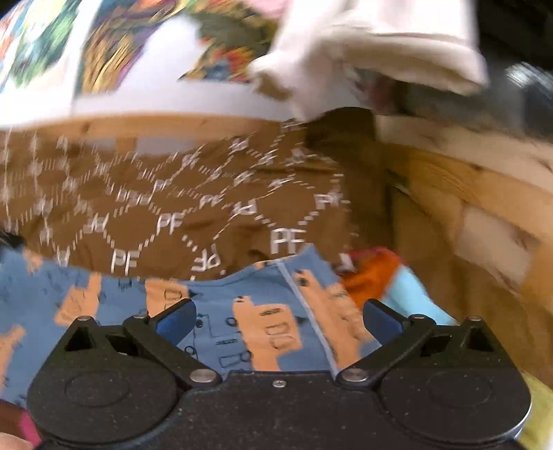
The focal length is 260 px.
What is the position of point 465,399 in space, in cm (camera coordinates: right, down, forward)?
(4.2, 3.6, 3.8)

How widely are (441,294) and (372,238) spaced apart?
0.095 m

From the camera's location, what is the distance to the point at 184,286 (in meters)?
0.235

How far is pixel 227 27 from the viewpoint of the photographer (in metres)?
0.453

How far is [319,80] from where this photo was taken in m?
0.286

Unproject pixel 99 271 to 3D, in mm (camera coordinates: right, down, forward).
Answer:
(-196, 36, 228)

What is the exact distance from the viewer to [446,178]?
0.323m

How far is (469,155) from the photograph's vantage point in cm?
29.1

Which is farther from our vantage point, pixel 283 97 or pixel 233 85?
pixel 233 85

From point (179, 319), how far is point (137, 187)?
380 mm

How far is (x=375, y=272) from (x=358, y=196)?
14.4cm

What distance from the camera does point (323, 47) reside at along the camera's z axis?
249 mm

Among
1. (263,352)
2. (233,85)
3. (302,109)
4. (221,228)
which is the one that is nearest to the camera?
(263,352)

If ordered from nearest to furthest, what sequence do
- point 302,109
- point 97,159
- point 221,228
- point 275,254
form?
point 275,254 → point 221,228 → point 302,109 → point 97,159

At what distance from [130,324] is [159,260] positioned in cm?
19.5

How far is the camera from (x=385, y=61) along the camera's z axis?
0.748 feet

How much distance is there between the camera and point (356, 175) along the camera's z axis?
347 mm

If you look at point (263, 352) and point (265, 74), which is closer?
point (263, 352)

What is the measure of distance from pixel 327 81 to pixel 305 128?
0.098m

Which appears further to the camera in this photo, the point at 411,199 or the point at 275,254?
the point at 411,199

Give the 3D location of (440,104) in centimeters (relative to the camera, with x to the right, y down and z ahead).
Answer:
(23.7, -19.7, 29.0)

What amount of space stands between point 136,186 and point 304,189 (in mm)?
305

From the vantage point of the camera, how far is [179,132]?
482 mm
